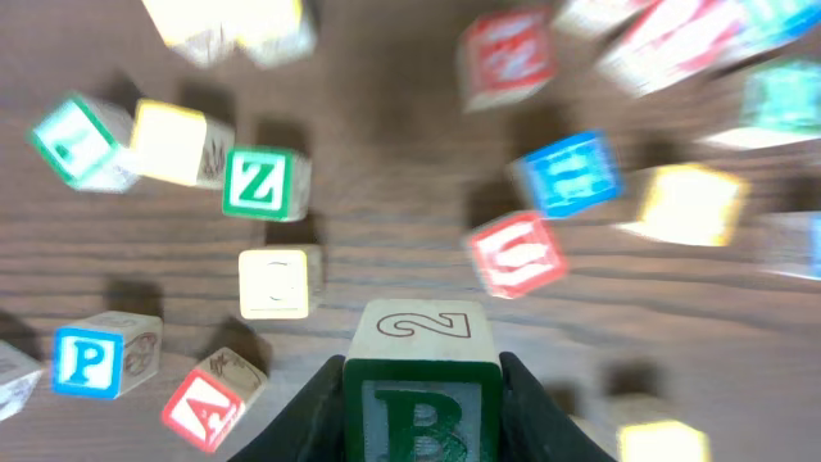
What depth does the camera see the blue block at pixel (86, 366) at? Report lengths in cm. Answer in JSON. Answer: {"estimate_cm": 18.6}
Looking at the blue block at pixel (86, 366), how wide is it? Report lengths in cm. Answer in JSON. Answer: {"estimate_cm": 3.1}
